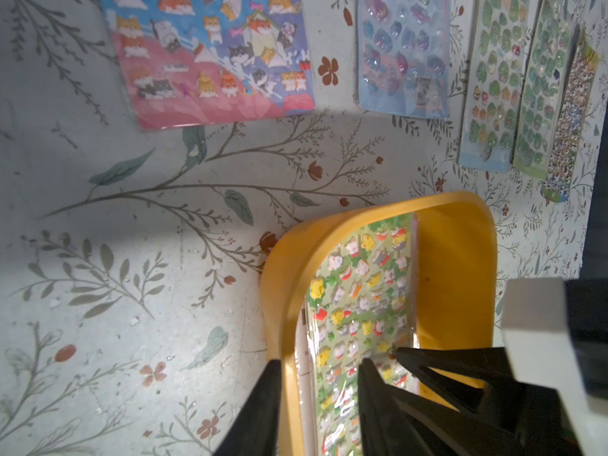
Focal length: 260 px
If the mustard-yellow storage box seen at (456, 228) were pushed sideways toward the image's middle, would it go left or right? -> Left
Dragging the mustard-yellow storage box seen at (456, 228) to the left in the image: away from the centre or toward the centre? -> Toward the centre
